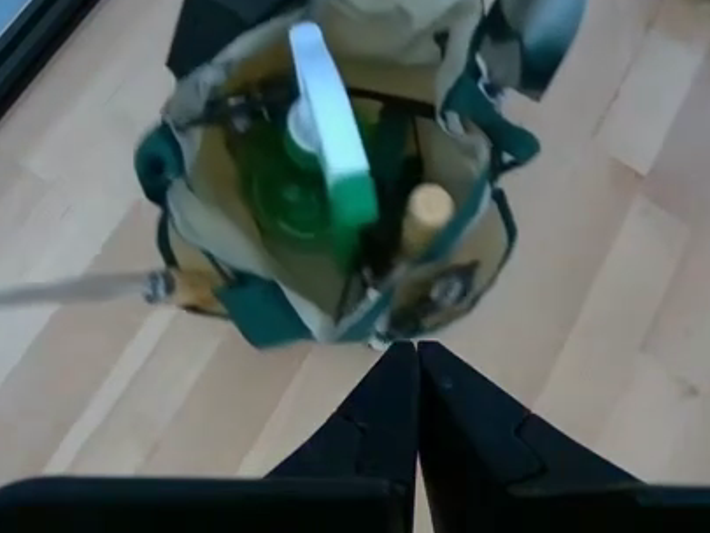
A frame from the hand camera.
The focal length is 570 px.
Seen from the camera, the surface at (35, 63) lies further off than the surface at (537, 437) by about 11.4 in.
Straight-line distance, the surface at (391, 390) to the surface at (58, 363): 12.1 in.
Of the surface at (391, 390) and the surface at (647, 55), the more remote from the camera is the surface at (647, 55).
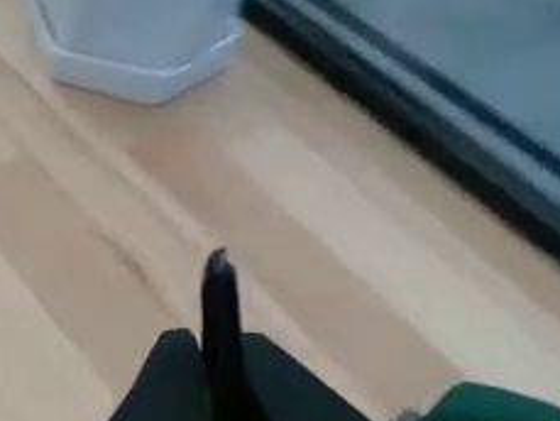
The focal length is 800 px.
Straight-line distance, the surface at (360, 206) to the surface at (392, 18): 72.7 in.
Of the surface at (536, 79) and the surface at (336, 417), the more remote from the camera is the surface at (536, 79).
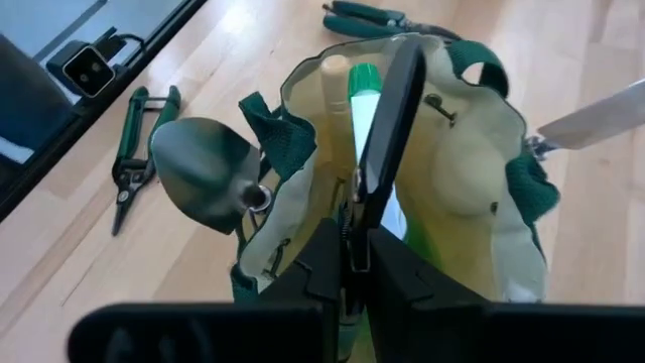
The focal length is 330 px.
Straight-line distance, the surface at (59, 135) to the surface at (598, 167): 21.2 in.
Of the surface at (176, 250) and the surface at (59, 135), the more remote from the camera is the surface at (59, 135).
